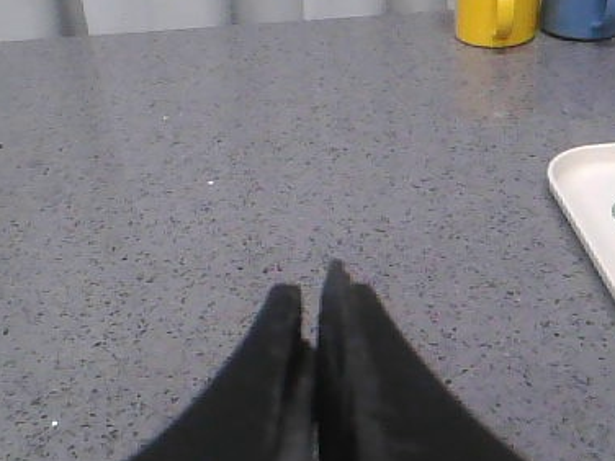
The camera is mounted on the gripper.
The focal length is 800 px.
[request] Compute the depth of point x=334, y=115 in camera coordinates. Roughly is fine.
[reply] Around 22 inches.
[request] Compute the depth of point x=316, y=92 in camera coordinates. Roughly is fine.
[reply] Around 23 inches.
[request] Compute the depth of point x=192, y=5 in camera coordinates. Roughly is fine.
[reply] Around 28 inches.
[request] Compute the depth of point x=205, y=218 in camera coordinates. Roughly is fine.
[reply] Around 18 inches.
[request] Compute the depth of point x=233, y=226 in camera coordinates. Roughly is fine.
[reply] Around 18 inches.
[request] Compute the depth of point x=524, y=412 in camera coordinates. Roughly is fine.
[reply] Around 13 inches.
